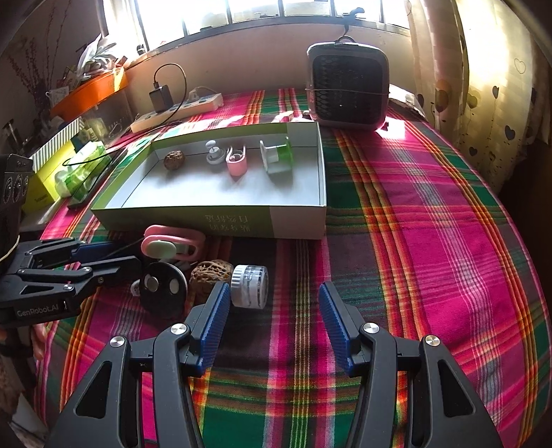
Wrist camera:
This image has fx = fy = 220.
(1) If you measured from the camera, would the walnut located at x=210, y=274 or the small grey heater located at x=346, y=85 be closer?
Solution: walnut
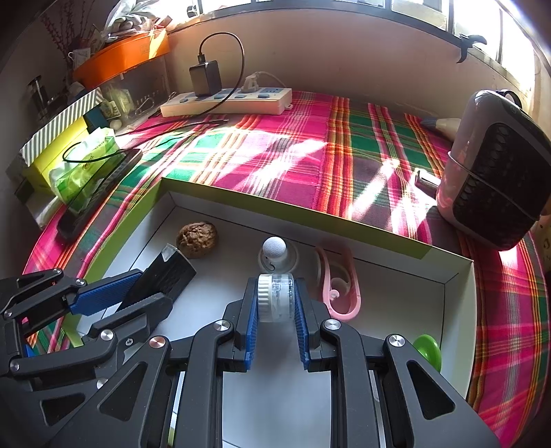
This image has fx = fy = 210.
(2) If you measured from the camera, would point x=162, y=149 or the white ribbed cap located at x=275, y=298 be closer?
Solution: white ribbed cap located at x=275, y=298
